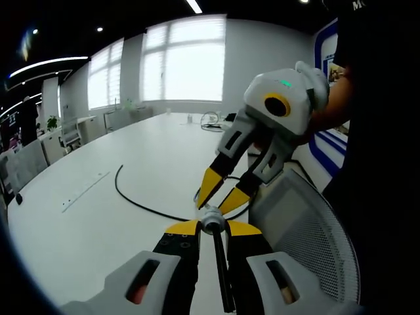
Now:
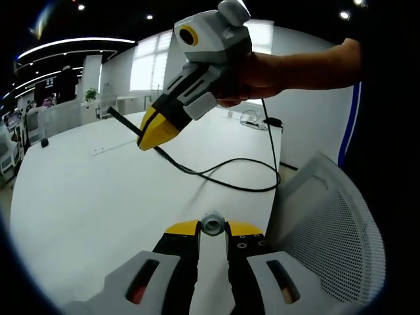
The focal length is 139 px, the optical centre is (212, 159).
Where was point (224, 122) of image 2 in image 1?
[184, 129]
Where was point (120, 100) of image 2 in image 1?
[80, 122]
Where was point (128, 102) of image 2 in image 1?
[89, 122]
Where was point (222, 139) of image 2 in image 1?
[184, 156]
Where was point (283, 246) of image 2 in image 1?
hidden
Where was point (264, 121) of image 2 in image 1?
[225, 118]
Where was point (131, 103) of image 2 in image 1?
[92, 124]
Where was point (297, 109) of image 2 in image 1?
hidden
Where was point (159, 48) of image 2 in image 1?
[112, 59]
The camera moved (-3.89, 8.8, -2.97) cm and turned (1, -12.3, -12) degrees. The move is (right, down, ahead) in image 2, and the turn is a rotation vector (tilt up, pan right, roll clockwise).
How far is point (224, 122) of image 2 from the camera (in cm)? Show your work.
Match in image 1: (184, 129)
Lens distortion: small
Corrected for the turn = (184, 129) rotated by (-1, 12.3, 12) degrees = (220, 130)
Shift in y = 130 - 122 = 8 px, too small to triangulate
Depth ≈ 114.9 cm
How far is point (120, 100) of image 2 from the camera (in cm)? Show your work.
Match in image 1: (80, 122)
Lens distortion: too large to triangulate
Depth ≈ 261.9 cm
